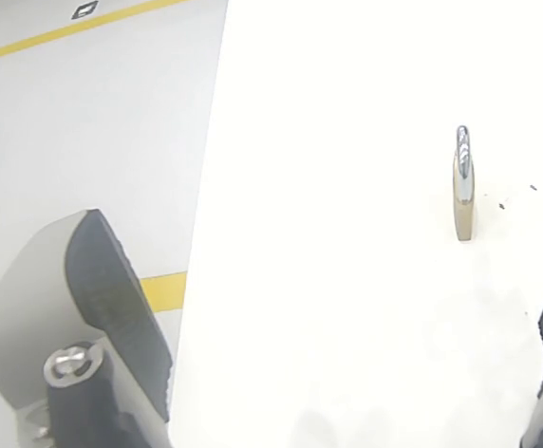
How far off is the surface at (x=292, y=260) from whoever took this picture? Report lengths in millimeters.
About 293mm
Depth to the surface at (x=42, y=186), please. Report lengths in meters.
About 1.667m
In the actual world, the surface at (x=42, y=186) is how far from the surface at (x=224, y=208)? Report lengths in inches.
About 60.0in
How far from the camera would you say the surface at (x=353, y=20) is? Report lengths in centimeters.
About 40.4cm
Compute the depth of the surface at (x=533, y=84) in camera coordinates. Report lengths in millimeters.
About 297mm
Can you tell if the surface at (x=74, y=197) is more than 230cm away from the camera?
No
